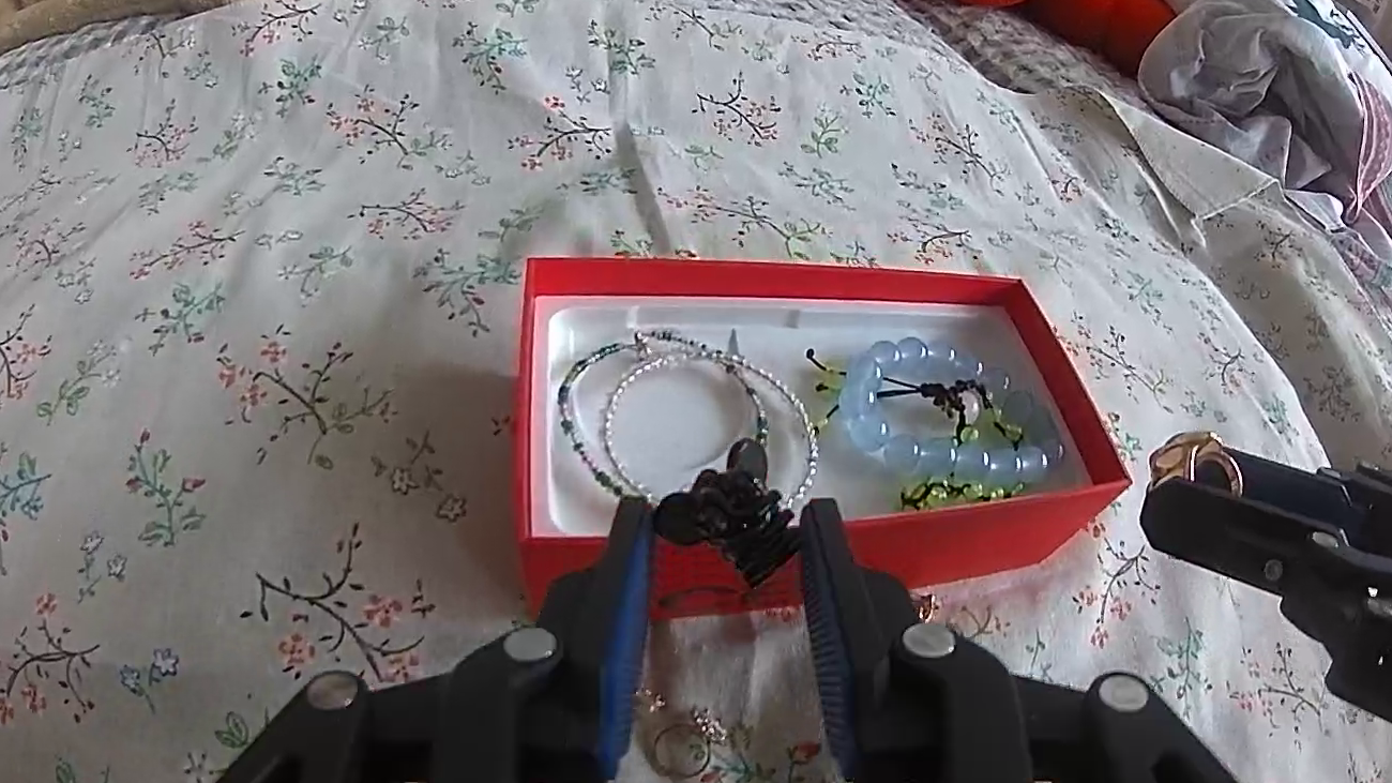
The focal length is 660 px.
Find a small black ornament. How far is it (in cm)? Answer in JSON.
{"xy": [731, 517], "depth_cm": 11.6}
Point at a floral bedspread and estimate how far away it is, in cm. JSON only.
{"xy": [217, 325], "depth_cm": 20.3}
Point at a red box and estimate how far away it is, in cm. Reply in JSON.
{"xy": [1053, 349], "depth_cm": 20.9}
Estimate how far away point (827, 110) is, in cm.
40.6
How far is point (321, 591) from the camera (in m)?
0.154
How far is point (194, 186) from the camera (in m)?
0.262
